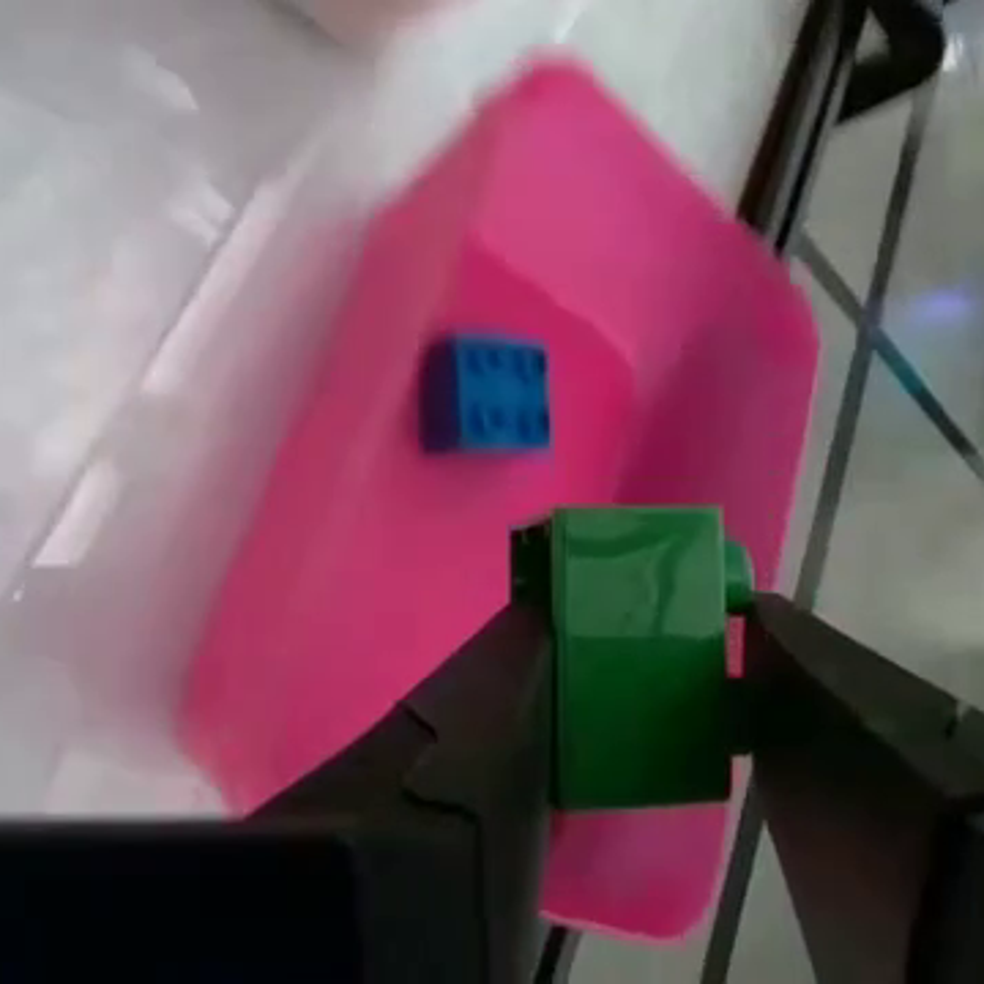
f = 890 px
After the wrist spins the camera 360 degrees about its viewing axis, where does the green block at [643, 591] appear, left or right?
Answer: Right.
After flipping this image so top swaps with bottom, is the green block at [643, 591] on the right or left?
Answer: Right.
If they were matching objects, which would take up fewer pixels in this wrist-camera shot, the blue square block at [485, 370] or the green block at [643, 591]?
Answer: The blue square block.
